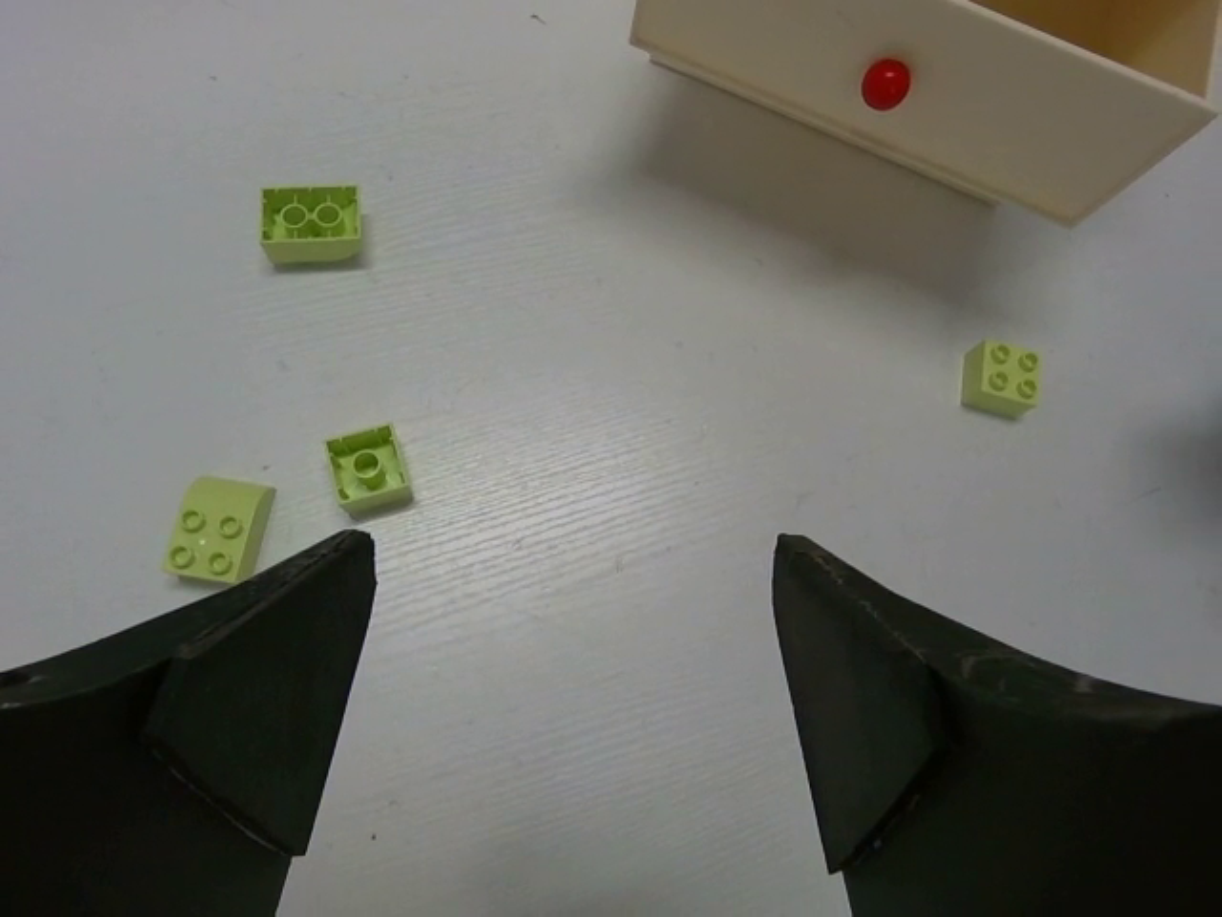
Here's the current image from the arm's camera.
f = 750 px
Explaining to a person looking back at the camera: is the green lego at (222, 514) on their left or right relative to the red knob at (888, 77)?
Right.
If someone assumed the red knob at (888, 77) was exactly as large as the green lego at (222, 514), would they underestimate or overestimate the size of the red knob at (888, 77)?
Overestimate.
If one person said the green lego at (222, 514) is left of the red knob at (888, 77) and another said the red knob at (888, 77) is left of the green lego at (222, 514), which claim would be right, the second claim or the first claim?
The first claim.
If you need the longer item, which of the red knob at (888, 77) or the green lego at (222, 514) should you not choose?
The red knob.
